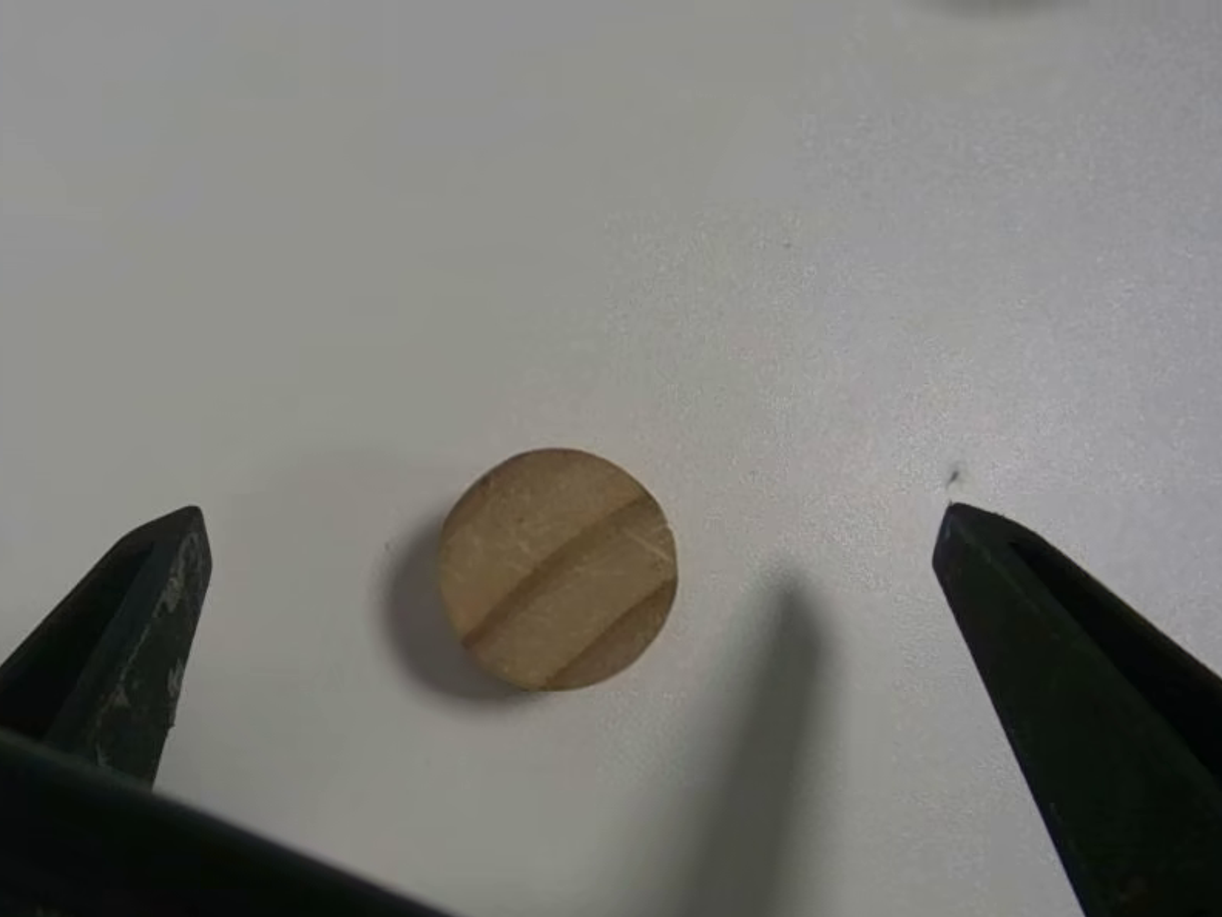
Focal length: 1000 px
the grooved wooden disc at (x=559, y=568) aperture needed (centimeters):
3.2
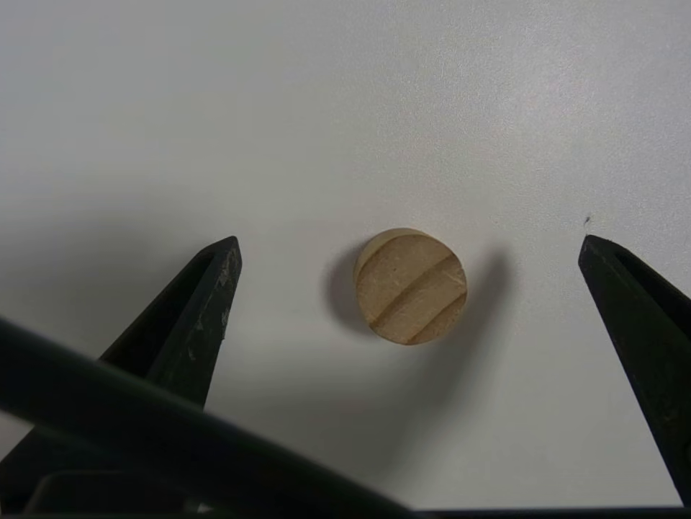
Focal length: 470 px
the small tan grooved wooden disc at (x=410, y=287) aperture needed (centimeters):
3.1
